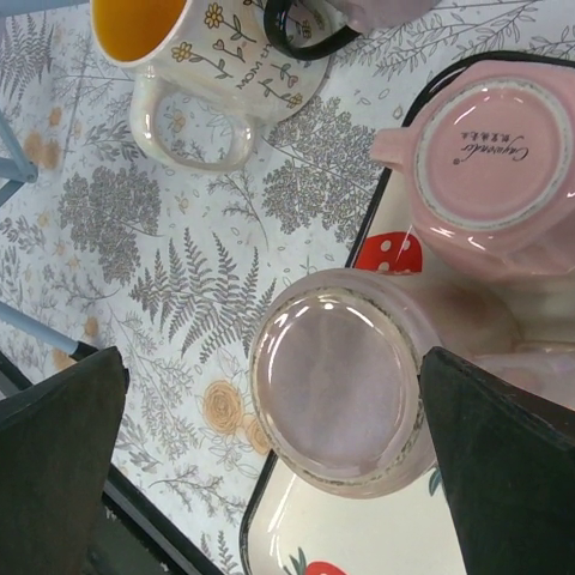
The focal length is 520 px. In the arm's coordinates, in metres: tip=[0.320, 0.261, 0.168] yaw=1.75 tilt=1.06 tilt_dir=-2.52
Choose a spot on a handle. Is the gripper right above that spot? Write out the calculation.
Handle: at (155, 89)
Spot straight below the gripper: (349, 347)
Offset right in the image ≈ -0.121 m
Offset up in the image ≈ 0.130 m
Image right, in the arm's axes = (cos(yaw), sin(yaw)) = (cos(1.75), sin(1.75)) = (-0.178, 0.984)
Image up, in the arm's axes = (-sin(yaw), cos(yaw)) = (-0.984, -0.178)
Move = offset right * image right + offset up * image up = -0.121 * (-0.178, 0.984) + 0.130 * (-0.984, -0.178) = (-0.106, -0.142) m
Goal = tip + move = (0.320, 0.261) + (-0.106, -0.142) = (0.214, 0.119) m
Length of the move = sqrt((-0.106)^2 + (-0.142)^2) = 0.177 m
Lined up (within 0.02 m)? 0.177 >= 0.02, so no
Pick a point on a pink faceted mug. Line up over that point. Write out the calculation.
Pink faceted mug: at (518, 152)
Spot straight below the gripper: (349, 347)
Offset right in the image ≈ 0.056 m
Offset up in the image ≈ 0.061 m
Image right, in the arm's axes = (cos(yaw), sin(yaw)) = (cos(1.75), sin(1.75)) = (-0.178, 0.984)
Image up, in the arm's axes = (-sin(yaw), cos(yaw)) = (-0.984, -0.178)
Move = offset right * image right + offset up * image up = 0.056 * (-0.178, 0.984) + 0.061 * (-0.984, -0.178) = (-0.070, 0.044) m
Goal = tip + move = (0.320, 0.261) + (-0.070, 0.044) = (0.250, 0.305) m
Length of the move = sqrt((-0.070)^2 + 0.044^2) = 0.083 m
Already lined up (within 0.02 m)? 0.083 >= 0.02, so no
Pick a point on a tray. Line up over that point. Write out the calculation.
Tray: at (316, 533)
Spot straight below the gripper: (349, 347)
Offset right in the image ≈ -0.091 m
Offset up in the image ≈ -0.129 m
Image right, in the arm's axes = (cos(yaw), sin(yaw)) = (cos(1.75), sin(1.75)) = (-0.178, 0.984)
Image up, in the arm's axes = (-sin(yaw), cos(yaw)) = (-0.984, -0.178)
Move = offset right * image right + offset up * image up = -0.091 * (-0.178, 0.984) + (-0.129) * (-0.984, -0.178) = (0.143, -0.067) m
Goal = tip + move = (0.320, 0.261) + (0.143, -0.067) = (0.463, 0.194) m
Length of the move = sqrt(0.143^2 + (-0.067)^2) = 0.158 m
Already lined up (within 0.02 m)? 0.158 >= 0.02, so no
